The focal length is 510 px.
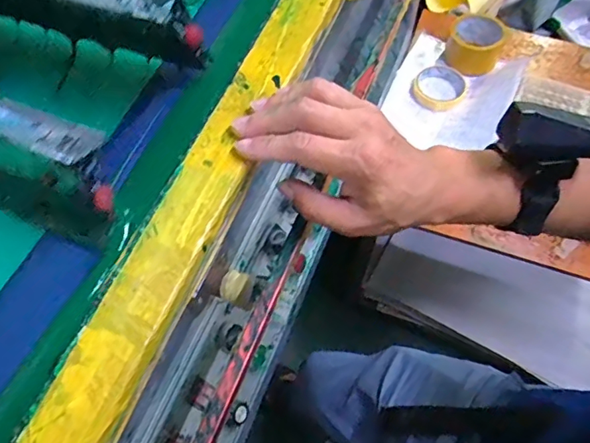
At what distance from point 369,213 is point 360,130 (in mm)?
56

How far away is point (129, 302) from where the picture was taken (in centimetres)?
29.5

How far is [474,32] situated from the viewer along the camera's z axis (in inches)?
36.12

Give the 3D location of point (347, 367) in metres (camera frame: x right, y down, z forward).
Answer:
(0.076, 0.211, 0.745)

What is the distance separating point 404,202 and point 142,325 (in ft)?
0.608

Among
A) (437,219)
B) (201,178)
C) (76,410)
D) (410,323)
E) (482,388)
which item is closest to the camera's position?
(76,410)

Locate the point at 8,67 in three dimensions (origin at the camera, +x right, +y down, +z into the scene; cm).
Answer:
(-25.9, -13.9, 46.4)

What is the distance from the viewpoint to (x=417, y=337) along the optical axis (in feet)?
4.036

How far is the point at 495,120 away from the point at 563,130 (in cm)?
49.2

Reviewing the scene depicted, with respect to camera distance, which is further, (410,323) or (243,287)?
(410,323)

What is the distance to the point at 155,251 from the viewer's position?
31.1cm

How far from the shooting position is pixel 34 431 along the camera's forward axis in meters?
0.263

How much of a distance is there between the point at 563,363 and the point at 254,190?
2.926ft

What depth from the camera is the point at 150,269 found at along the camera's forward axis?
305 mm

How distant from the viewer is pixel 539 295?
114.5 centimetres

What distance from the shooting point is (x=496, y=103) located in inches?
32.45

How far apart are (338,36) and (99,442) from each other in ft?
1.814

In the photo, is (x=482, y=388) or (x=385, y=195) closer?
(x=385, y=195)

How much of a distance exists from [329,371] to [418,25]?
0.654 m

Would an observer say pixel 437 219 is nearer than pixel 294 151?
No

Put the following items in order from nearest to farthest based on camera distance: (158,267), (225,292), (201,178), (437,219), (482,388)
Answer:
(158,267) < (201,178) < (437,219) < (225,292) < (482,388)

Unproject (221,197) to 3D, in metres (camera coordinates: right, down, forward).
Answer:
(-0.048, -0.015, 0.332)

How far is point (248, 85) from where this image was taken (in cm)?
37.7
